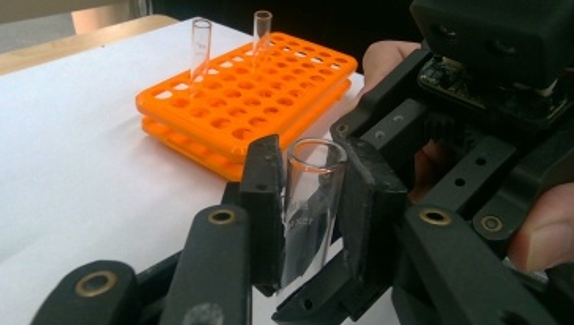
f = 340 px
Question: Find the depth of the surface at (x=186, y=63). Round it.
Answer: It's roughly 18 inches from the lens.

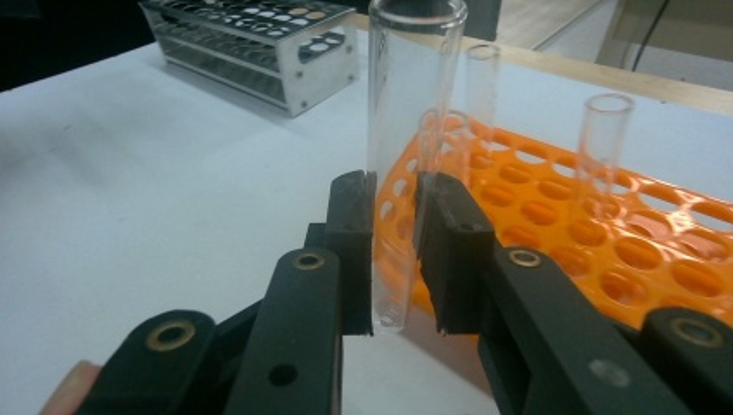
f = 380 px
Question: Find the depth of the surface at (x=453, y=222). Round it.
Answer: It's roughly 3 inches from the lens.

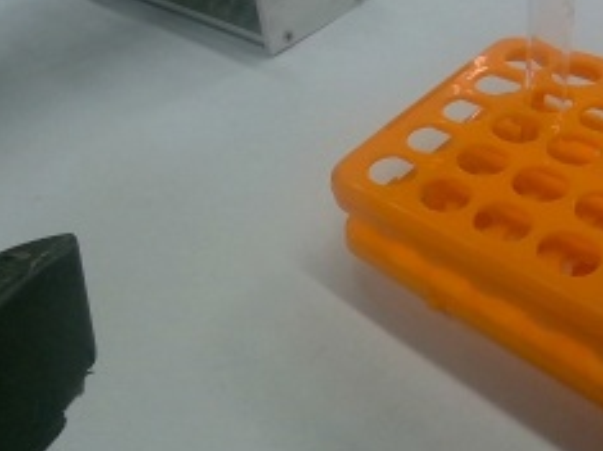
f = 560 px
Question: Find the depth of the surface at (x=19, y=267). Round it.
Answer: It's roughly 3 inches from the lens.

